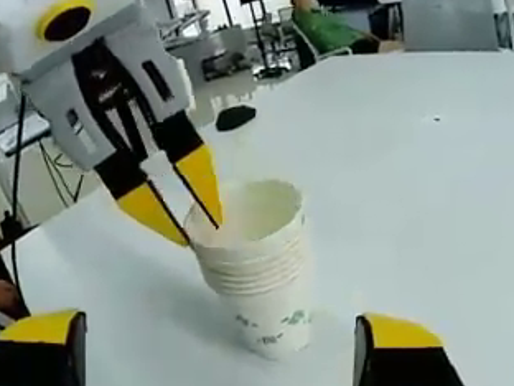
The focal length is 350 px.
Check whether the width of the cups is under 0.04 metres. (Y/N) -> N
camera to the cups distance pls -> That's 0.180 metres.
